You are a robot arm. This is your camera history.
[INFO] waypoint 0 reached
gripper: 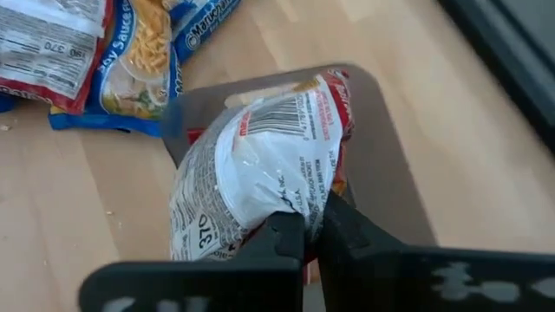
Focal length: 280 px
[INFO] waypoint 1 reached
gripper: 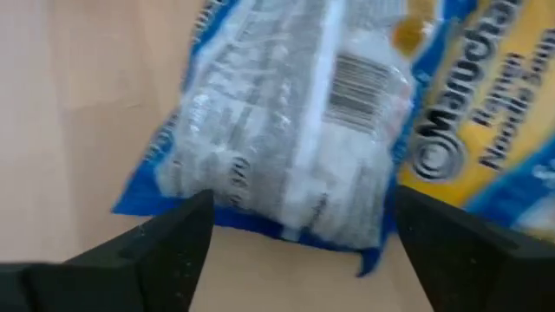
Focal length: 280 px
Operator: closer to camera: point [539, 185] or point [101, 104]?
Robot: That's point [539, 185].
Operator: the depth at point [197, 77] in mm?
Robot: That's 120 millimetres.
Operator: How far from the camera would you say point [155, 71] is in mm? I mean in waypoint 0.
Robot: Close to 217 millimetres.
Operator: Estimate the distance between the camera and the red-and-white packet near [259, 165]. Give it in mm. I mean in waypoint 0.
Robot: 89 millimetres.
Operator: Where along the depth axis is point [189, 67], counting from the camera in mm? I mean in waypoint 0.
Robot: Maybe 270 millimetres.
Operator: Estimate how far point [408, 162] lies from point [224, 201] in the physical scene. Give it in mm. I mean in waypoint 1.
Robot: About 84 millimetres.
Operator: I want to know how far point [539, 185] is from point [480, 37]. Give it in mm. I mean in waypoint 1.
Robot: Approximately 67 millimetres.
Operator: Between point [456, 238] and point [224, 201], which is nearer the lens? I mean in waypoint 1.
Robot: Point [456, 238].
